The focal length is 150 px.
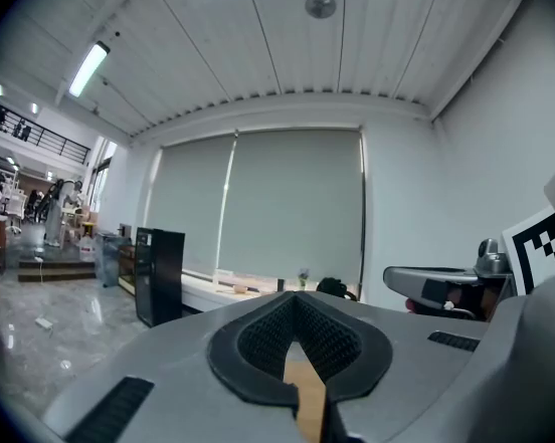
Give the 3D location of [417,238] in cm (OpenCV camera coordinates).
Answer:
(139.9, 18.7, 116.1)

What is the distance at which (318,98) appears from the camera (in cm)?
147.3

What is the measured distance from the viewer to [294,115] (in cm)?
164.8

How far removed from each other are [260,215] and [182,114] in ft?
7.139

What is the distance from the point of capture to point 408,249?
117.8cm

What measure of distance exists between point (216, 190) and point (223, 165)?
368 millimetres

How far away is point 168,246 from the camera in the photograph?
1.362 meters

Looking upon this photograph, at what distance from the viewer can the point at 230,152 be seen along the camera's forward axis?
78.12 inches

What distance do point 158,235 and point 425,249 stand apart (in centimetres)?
263.3

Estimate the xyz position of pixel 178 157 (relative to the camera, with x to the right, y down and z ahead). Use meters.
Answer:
(-1.709, -1.077, 2.249)

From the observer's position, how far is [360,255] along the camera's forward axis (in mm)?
1466

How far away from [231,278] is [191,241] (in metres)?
0.766

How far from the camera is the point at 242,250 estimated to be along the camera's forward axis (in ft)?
5.847

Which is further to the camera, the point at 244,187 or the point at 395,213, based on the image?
the point at 244,187

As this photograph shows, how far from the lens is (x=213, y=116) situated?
181.0cm

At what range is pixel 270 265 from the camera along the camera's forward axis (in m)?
1.683

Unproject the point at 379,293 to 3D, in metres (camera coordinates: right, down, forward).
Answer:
(0.973, 0.717, 1.207)

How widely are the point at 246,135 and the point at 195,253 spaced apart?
1790 mm

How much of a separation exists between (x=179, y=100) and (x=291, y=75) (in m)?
1.639

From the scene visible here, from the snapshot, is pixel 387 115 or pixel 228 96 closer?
pixel 387 115

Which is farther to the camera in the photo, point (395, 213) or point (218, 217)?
point (218, 217)
